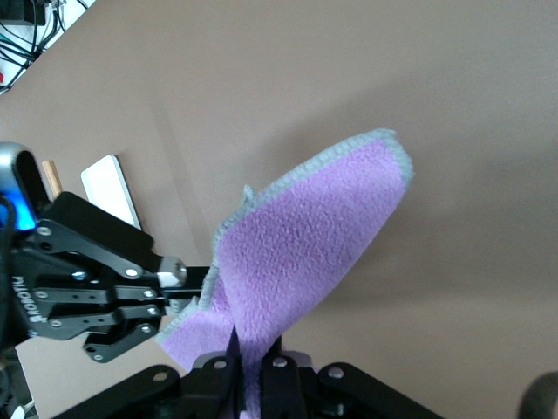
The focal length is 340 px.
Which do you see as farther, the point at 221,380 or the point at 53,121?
the point at 53,121

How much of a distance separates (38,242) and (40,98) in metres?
0.635

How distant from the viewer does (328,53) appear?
381 mm

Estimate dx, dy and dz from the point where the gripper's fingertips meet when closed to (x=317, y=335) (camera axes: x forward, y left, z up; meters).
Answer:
(0.282, -0.059, -0.105)

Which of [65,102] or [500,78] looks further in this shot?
[65,102]

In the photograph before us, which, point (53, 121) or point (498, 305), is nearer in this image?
point (498, 305)

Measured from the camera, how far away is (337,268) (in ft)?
0.442

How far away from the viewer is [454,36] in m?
0.318

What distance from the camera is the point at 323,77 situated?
38.7 cm

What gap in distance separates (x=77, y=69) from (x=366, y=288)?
2.057ft

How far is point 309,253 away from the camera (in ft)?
0.432

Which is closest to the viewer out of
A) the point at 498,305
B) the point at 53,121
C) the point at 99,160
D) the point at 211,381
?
the point at 211,381

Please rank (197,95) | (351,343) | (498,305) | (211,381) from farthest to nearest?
(197,95) > (351,343) > (498,305) > (211,381)

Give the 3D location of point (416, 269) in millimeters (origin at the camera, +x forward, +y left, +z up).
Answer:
(370, -149, -64)

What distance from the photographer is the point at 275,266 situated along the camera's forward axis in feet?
0.428

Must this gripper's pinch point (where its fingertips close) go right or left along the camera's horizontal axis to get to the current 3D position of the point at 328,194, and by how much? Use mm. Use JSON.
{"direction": "right", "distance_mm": 29}

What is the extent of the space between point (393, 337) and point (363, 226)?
1.033 ft

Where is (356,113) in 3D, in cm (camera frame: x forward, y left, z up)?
(37.5, -8.3, 10.9)

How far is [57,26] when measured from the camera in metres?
0.638

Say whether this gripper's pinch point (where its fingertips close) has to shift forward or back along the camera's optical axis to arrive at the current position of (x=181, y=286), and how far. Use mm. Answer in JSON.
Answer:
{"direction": "forward", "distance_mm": 71}

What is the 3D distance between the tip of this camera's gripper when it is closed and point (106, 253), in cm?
12.0

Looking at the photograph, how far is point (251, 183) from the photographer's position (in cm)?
46.0

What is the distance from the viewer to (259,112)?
43.7 cm

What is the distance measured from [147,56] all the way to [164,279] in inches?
16.76

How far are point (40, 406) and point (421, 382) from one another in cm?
103.4

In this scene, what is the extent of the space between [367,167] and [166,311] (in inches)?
7.26

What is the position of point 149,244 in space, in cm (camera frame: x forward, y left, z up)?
(24.1, 9.4, -2.4)
